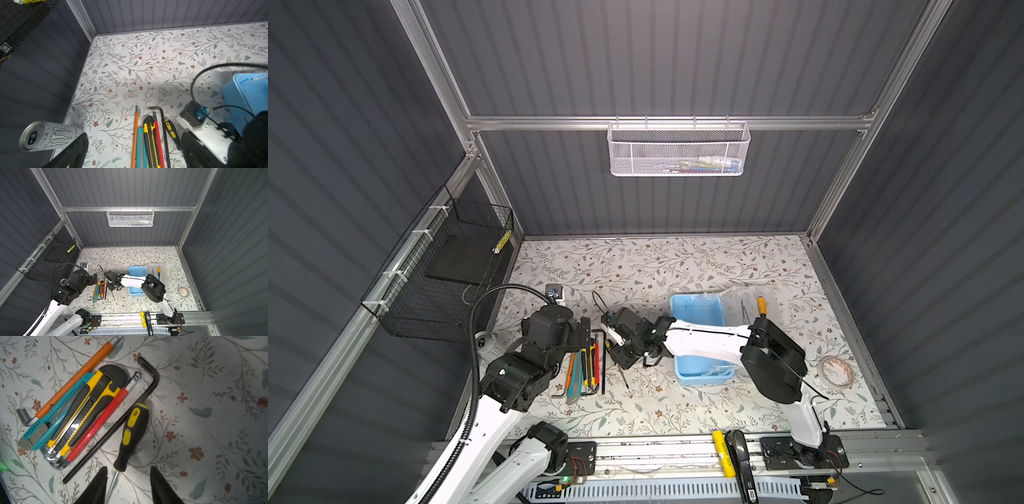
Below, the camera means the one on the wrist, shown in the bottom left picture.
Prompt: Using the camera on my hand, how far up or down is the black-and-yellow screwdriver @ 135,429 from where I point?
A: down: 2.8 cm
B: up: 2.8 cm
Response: B: up: 2.8 cm

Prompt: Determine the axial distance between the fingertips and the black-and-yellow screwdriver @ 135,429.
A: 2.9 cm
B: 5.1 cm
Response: A: 2.9 cm

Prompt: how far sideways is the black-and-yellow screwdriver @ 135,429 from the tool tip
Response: right: 0.8 cm

